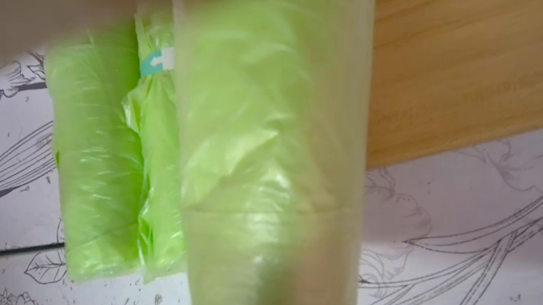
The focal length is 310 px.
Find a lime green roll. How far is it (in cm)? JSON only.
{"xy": [93, 65], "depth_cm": 15.7}
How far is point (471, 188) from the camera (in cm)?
15.9
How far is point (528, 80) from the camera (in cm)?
15.0
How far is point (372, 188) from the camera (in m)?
0.172
